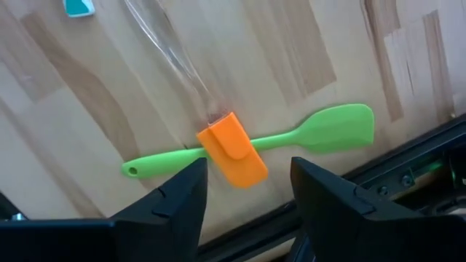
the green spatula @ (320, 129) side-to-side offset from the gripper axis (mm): 60 right
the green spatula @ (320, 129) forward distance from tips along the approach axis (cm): 8.2
